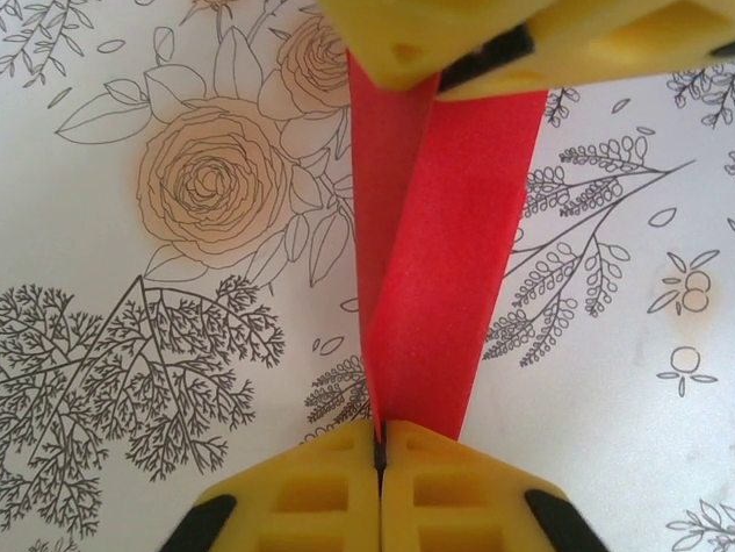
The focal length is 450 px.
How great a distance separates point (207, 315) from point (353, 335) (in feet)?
0.114

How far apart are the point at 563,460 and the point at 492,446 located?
0.58 inches

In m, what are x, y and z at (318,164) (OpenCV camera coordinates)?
(-0.012, -0.027, 0.108)

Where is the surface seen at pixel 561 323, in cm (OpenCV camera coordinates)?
(4.2, 1.0, 9.7)

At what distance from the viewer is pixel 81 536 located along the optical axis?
10.2 centimetres

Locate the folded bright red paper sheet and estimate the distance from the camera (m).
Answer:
(432, 252), 0.099 m

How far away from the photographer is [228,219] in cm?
10.9

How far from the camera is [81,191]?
11.4 cm

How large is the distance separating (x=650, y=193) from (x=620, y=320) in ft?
0.096

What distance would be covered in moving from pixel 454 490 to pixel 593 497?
41 mm

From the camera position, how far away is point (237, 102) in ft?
0.369

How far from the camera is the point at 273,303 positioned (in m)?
0.104

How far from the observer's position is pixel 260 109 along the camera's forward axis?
11.2cm

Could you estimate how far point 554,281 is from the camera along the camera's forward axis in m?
0.098

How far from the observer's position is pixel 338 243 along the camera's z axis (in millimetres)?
105
